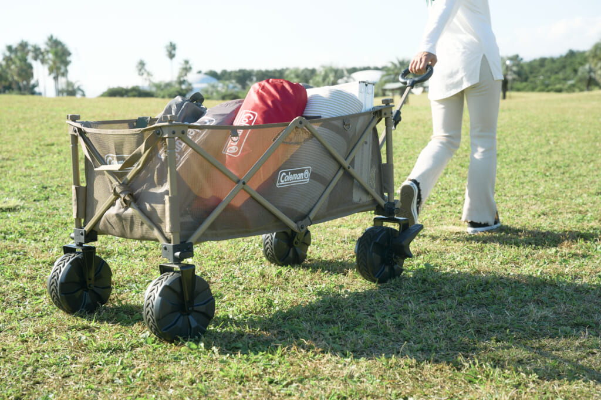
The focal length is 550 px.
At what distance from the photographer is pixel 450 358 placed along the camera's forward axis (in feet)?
8.74

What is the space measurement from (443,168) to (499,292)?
5.10 feet

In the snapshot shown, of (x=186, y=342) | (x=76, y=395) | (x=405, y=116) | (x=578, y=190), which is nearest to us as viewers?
(x=76, y=395)

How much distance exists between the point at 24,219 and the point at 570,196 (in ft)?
20.7

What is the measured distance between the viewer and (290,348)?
9.15ft

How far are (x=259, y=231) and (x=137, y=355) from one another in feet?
3.01

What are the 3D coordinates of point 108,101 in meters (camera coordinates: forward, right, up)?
(31.81, -11.14, 5.75)

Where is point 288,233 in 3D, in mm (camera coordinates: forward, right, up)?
(4172, -92, -257)

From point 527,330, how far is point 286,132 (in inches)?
67.1

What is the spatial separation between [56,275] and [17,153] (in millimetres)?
8939

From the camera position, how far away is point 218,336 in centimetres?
294

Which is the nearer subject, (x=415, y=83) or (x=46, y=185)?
(x=415, y=83)

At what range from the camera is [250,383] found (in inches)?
96.7

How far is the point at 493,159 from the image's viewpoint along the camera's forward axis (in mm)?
4852

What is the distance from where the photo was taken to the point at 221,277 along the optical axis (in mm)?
3998

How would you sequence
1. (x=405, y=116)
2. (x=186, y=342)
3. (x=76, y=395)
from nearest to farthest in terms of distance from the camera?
(x=76, y=395), (x=186, y=342), (x=405, y=116)

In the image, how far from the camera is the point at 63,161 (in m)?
10.2

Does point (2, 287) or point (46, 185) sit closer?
point (2, 287)

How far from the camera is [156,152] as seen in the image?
280 centimetres

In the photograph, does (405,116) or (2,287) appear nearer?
(2,287)

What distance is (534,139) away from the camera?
12.9m

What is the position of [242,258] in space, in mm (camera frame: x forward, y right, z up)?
(4449, -470, -475)

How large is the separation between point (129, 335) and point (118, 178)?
0.85 m
